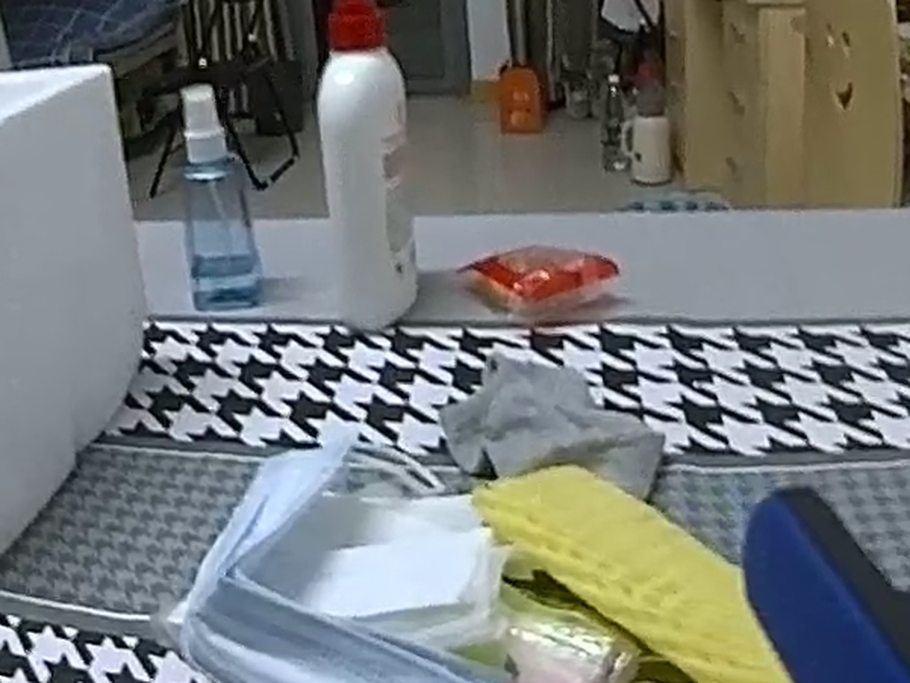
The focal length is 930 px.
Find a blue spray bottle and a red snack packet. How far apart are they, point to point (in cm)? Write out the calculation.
Blue spray bottle: at (217, 203), depth ≈ 52.9 cm
Red snack packet: at (542, 279), depth ≈ 48.9 cm
Difference across the image ≈ 18.4 cm
Depth difference = 52.9 - 48.9 = 4.0 cm
Distance = √(difference across the image² + depth difference²) = √(18.4² + 4.0²) = 18.8 cm
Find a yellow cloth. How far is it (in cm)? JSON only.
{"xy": [626, 582], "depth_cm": 24.2}
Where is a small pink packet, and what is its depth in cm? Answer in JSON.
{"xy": [565, 673], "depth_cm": 23.9}
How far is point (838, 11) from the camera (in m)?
1.139
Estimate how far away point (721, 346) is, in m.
0.446
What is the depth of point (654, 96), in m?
2.960
